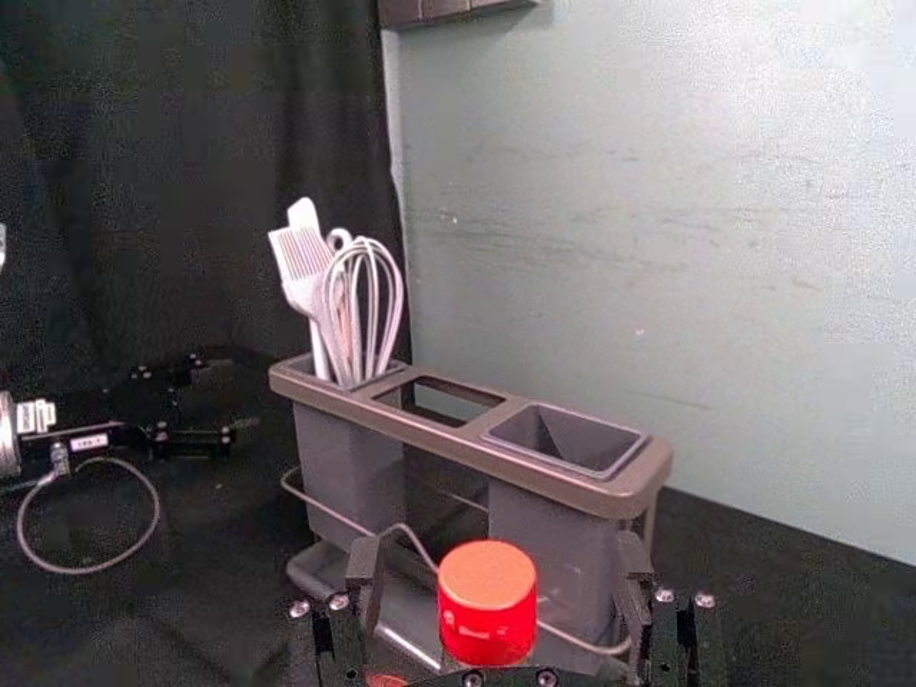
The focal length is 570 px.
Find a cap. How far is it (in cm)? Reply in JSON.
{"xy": [488, 578], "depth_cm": 16.4}
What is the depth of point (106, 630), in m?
0.362
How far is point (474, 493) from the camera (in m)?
0.497
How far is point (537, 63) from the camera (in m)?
0.767
